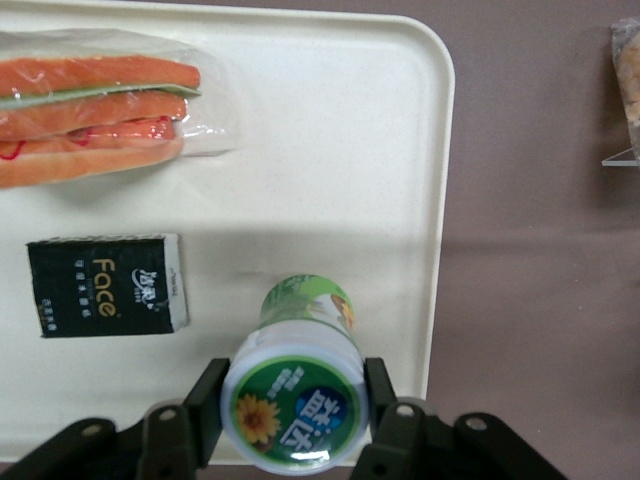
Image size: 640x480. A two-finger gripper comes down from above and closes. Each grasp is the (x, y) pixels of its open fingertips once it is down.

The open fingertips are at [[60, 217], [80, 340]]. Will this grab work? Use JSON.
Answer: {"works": true}

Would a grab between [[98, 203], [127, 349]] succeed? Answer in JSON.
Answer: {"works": false, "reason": "blocked"}

